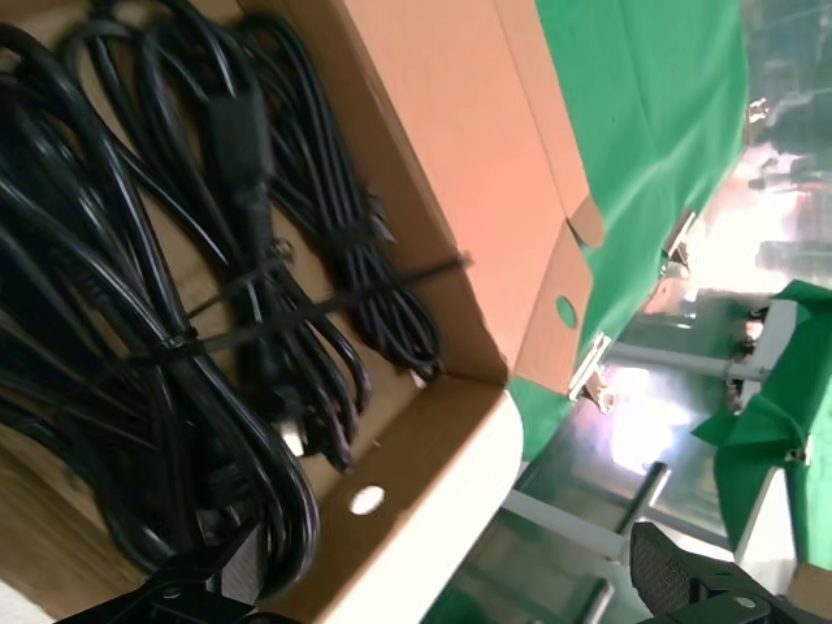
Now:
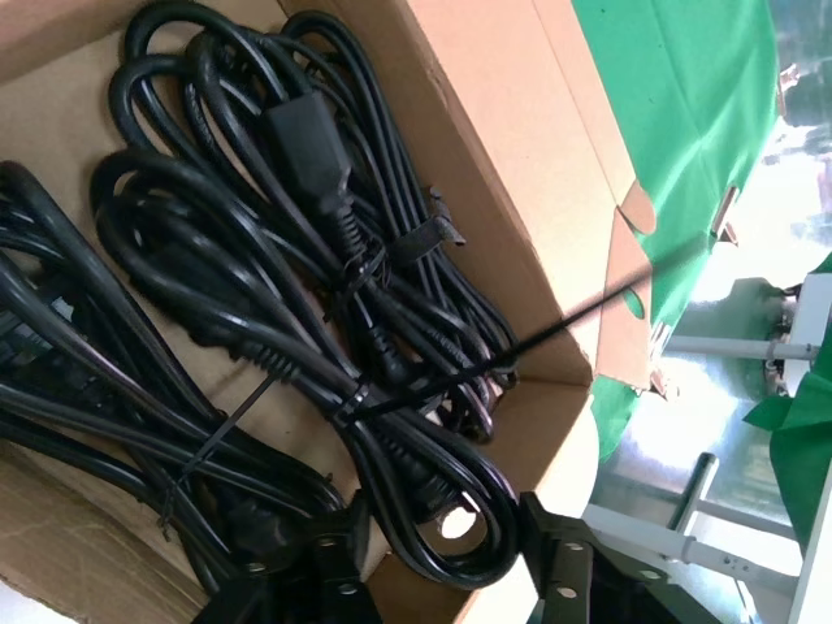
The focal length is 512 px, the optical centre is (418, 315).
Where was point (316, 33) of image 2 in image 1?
[264, 31]
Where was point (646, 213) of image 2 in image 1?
[595, 228]
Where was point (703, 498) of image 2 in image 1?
[652, 505]
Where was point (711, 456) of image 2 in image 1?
[664, 466]
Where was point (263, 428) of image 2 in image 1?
hidden
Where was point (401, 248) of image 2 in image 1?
[332, 241]
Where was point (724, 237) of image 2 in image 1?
[675, 257]
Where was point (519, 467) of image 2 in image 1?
[428, 455]
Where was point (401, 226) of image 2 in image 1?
[333, 220]
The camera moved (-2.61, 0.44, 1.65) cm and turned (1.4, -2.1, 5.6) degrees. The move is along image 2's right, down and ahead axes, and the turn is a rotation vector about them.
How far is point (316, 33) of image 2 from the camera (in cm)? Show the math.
Match in image 1: (264, 31)
Lens distortion: small
Corrected for the turn = (264, 31) rotated by (-1.4, 2.1, -5.6) degrees = (260, 65)
Disparity in x = 260 − 316 = -56 px
Pixels from centre = 260 − 418 = -158 px
Depth = (focal length × move right − pixels from centre × move ahead) / disparity = (512 × (-2.61) − (-158) × 1.65) / (-56) = (-1336.32 − (-260.7)) / (-56) = -1075.62 / (-56) = 19.2 cm
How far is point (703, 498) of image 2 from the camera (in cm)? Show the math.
Match in image 1: (652, 505)
Lens distortion: small
Corrected for the turn = (652, 505) rotated by (-1.4, 2.1, -5.6) degrees = (696, 498)
Disparity in x = 696 − 703 = -7 px, too small to triangulate
Estimated depth ≈ 233.9 cm
